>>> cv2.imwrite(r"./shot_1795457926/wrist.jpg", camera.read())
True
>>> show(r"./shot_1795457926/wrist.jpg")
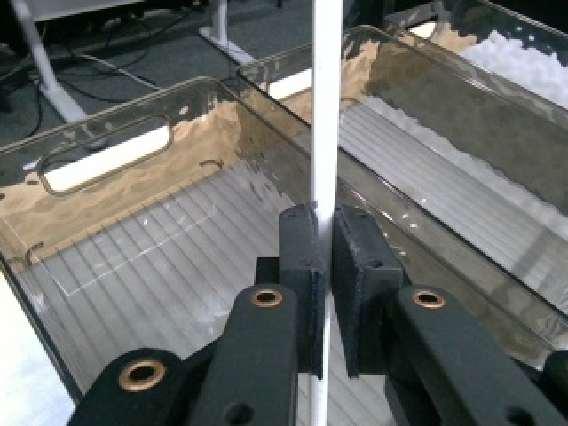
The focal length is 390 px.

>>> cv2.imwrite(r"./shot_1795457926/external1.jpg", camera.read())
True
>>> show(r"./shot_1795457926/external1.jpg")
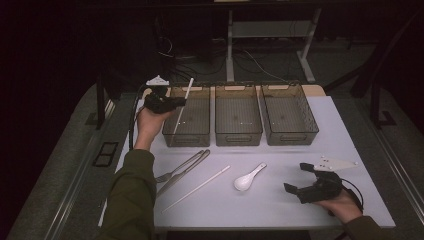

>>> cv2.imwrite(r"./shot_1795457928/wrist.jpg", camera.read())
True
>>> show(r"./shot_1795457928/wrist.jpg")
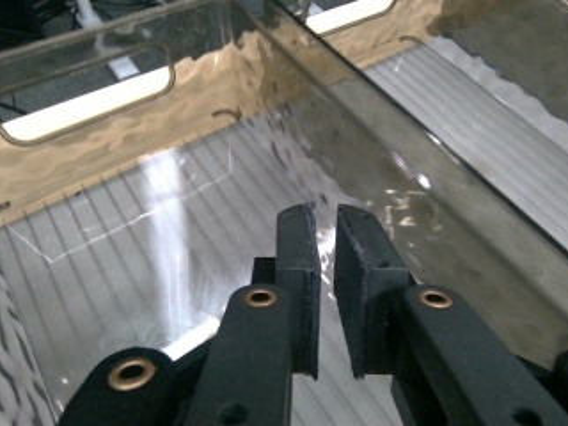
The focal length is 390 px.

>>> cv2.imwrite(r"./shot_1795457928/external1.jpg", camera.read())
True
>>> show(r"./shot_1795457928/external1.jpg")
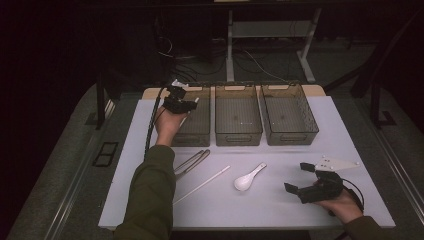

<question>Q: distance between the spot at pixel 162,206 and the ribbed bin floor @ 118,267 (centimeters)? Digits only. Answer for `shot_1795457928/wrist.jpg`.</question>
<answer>3.9</answer>
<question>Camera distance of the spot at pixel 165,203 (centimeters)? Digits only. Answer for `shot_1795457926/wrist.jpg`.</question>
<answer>28.5</answer>
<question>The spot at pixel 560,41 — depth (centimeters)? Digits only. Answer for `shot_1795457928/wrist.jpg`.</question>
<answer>24.0</answer>
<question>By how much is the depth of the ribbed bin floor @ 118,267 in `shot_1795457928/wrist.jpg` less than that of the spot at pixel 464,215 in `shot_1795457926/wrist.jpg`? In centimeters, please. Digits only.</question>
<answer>11.7</answer>
